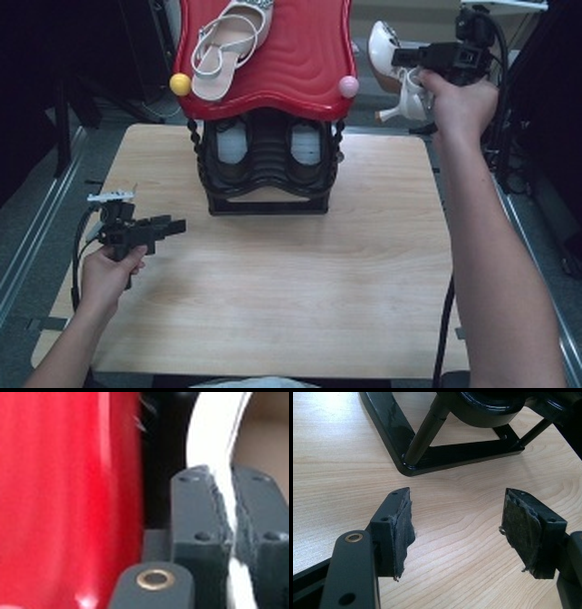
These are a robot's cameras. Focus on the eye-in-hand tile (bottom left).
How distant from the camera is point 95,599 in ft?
0.55

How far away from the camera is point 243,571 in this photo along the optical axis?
85 millimetres

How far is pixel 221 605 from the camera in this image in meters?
0.08

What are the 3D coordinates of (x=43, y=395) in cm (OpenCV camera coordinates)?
(-4.3, -4.5, 20.3)

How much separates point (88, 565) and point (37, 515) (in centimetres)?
4.2

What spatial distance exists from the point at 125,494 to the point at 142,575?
101mm

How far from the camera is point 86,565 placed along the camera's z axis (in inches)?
6.72

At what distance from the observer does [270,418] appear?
0.17m

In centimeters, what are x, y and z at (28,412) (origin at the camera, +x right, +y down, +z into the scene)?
(-5.1, -3.9, 21.0)

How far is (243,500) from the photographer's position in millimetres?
96

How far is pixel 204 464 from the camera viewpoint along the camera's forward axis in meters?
0.12

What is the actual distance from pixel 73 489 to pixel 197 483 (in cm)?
8.6

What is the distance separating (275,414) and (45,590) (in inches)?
4.36

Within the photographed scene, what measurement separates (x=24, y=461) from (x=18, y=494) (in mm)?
14

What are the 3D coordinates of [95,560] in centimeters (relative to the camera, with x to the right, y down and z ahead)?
(-1.7, 2.1, 17.0)

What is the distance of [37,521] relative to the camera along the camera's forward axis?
0.20 metres

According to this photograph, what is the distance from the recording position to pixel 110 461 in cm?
17.6

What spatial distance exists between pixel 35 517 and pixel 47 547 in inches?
0.66
